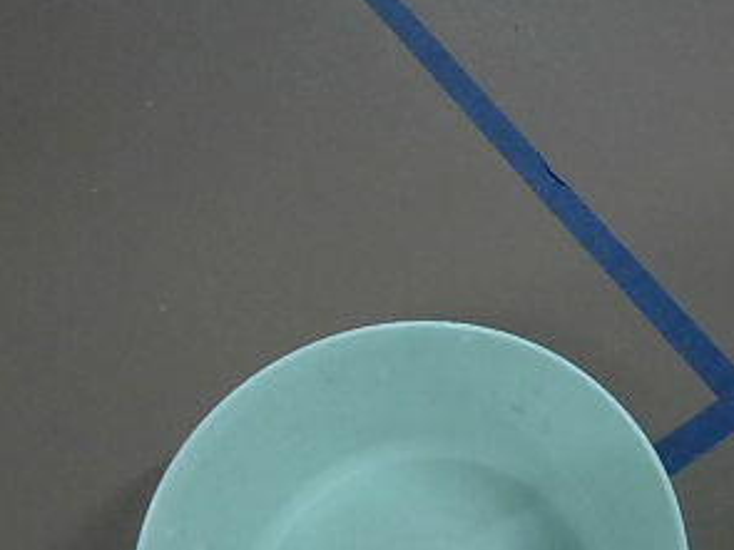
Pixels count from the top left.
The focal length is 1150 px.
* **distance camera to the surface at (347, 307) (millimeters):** 341
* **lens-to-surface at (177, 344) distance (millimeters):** 342
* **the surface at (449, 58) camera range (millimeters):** 390
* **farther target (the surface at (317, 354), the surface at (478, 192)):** surface at (478, 192)
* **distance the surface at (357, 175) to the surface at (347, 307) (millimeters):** 49
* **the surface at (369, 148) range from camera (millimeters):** 373
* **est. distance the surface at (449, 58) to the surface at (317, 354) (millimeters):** 149
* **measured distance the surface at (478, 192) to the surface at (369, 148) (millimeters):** 40
